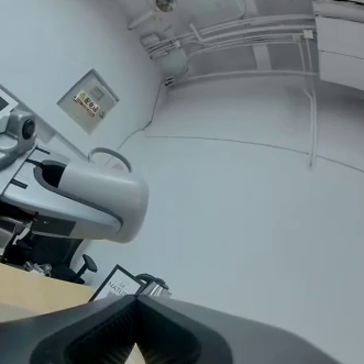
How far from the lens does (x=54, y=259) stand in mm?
898

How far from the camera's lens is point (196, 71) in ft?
6.519

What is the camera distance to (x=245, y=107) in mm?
1537

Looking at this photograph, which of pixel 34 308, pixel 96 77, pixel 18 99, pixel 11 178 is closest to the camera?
pixel 11 178

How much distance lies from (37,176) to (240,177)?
1.179 metres

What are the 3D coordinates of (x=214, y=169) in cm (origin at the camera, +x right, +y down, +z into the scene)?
(23.6, -9.1, 128.6)

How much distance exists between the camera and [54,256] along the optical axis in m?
0.900

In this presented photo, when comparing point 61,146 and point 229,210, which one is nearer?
point 229,210

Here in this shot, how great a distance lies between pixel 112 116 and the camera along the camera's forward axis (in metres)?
1.718

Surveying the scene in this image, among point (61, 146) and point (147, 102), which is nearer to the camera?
point (61, 146)

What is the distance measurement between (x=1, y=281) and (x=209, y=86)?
2.374 meters

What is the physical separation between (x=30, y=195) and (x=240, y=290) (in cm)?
96.2

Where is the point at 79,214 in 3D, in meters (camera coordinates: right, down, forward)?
(-0.071, 0.021, 0.101)

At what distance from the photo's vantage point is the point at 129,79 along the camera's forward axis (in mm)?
1789

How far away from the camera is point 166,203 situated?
4.168ft

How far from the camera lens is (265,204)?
99.2 cm

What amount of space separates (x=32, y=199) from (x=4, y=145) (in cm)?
4.9

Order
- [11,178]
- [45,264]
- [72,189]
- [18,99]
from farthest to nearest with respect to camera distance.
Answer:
[18,99] > [45,264] > [72,189] > [11,178]

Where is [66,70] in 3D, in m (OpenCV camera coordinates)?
(-0.975, -1.128, 1.222)

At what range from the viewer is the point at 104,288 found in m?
0.502

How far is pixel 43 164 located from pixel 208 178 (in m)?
1.184

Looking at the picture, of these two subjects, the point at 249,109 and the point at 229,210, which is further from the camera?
the point at 249,109

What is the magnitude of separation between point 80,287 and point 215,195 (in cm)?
96.8
